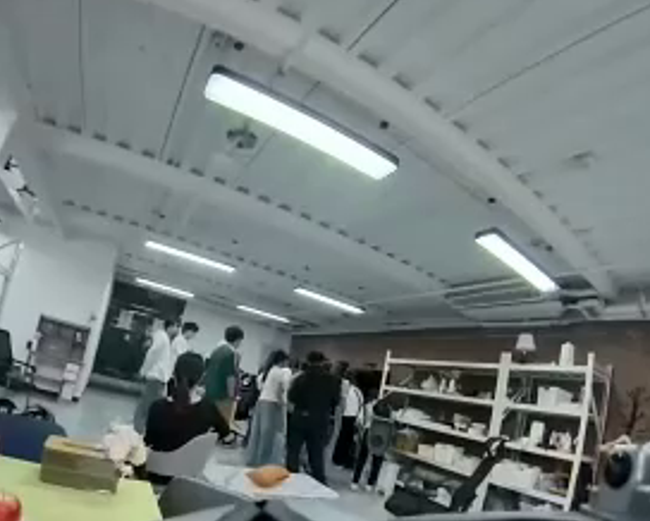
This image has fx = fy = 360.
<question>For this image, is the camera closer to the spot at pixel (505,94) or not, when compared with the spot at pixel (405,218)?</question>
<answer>yes</answer>
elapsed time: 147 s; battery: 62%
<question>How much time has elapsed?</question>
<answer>147 s</answer>
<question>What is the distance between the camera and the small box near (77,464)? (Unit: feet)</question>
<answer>2</answer>
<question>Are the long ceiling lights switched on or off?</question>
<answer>The long ceiling lights are switched on.</answer>
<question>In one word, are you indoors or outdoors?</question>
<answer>Indoors</answer>
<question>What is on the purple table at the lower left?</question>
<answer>The table at the lower left is yellow-green, not purple, and it has a brownish box on it.</answer>
